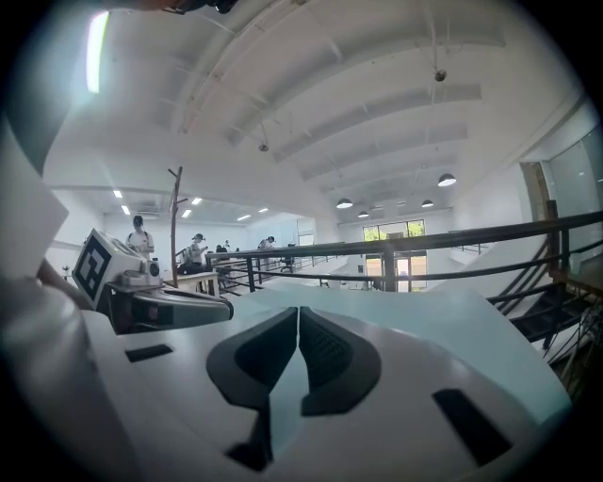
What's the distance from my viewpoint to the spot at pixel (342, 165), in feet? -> roughly 14.1ft
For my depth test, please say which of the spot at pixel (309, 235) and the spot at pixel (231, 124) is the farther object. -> the spot at pixel (309, 235)
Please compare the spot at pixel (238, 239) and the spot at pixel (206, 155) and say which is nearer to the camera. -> the spot at pixel (206, 155)
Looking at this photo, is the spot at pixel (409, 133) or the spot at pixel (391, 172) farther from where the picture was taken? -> the spot at pixel (391, 172)
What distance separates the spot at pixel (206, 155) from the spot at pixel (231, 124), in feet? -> roughly 3.1ft
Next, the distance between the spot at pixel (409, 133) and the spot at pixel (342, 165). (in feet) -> roughly 7.3ft
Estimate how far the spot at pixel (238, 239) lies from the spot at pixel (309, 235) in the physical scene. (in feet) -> roughly 10.1ft
